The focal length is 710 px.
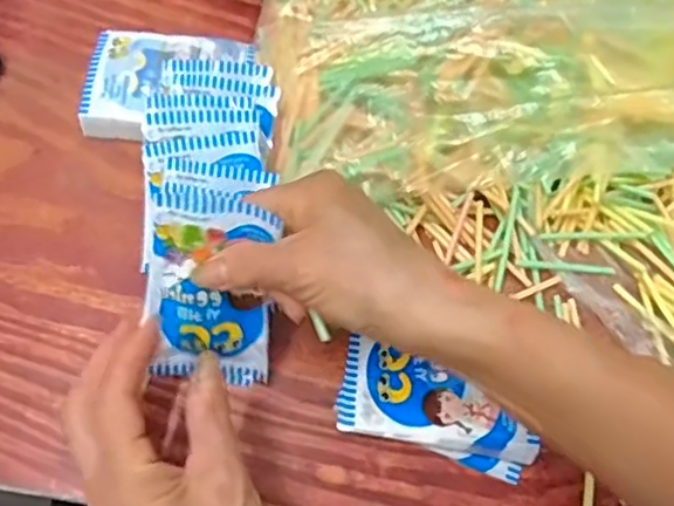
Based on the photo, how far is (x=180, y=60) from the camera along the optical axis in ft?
1.46

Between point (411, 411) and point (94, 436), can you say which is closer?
point (94, 436)

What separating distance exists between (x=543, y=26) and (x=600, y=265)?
0.14m

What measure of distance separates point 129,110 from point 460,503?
299 millimetres

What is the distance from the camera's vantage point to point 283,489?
37.1 cm

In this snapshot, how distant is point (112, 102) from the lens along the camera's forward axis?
43.9 cm

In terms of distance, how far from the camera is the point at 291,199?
330 mm

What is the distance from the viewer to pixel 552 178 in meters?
0.44

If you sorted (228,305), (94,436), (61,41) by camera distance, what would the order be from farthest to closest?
(61,41) > (228,305) > (94,436)

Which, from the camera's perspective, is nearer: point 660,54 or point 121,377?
point 121,377

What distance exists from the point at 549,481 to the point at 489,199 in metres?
0.16

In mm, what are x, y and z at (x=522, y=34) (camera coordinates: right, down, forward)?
(106, -125, 415)

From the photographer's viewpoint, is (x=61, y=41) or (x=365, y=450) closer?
(x=365, y=450)

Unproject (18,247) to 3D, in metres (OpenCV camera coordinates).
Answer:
(-0.191, -0.003, 0.420)

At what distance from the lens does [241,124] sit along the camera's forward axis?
40.9 centimetres

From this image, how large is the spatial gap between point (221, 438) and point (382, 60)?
0.763ft

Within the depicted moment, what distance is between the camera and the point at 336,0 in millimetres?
439

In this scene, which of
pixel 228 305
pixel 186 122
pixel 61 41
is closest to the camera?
pixel 228 305

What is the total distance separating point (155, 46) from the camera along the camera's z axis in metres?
0.46

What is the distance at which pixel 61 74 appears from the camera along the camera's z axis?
0.47 metres

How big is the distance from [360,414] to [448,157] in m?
0.16

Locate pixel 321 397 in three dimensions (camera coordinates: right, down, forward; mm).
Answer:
(-9, 80, 393)

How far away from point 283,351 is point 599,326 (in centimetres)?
18.1
